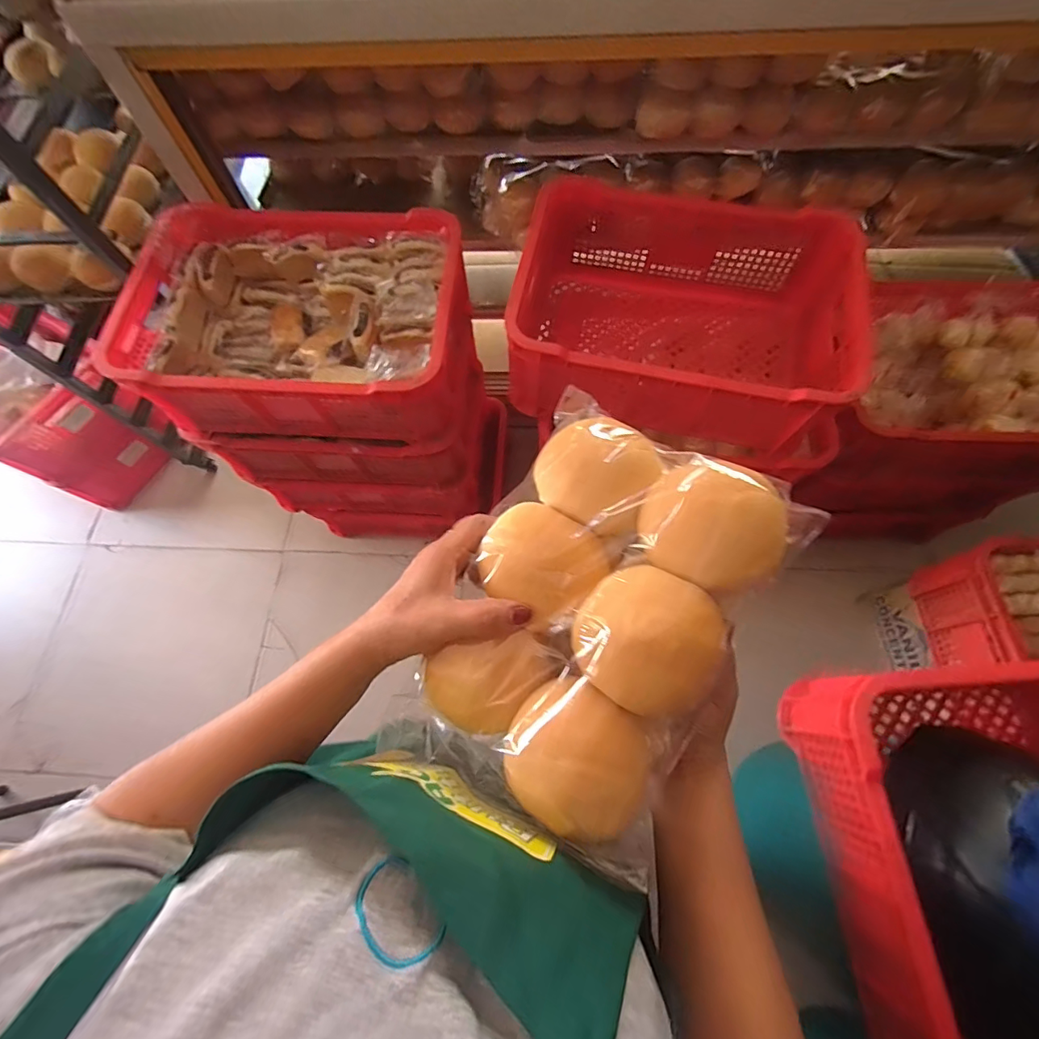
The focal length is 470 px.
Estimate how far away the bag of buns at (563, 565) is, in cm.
31.3
